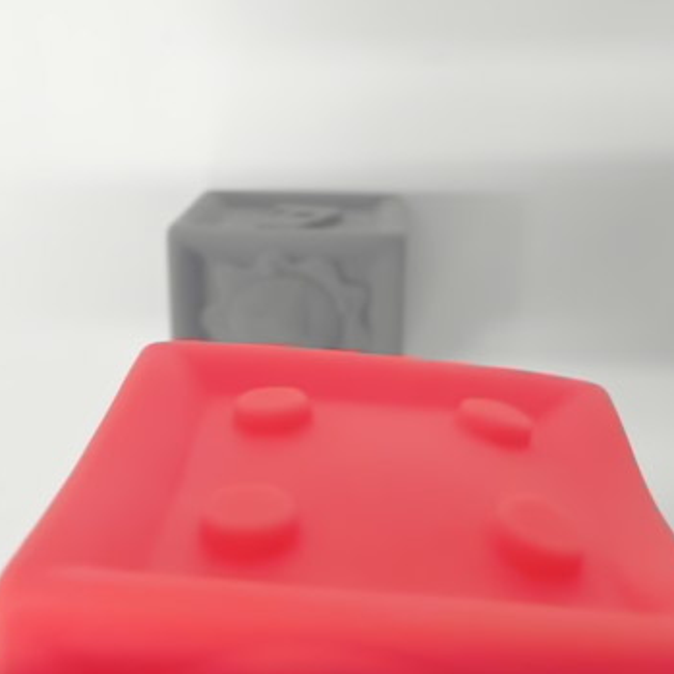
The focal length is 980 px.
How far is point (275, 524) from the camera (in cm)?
7.3
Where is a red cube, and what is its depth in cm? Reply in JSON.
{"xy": [315, 574], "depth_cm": 7.1}
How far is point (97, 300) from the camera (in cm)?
27.5
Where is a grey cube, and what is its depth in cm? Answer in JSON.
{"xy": [273, 267], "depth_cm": 22.2}
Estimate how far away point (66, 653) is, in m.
0.067
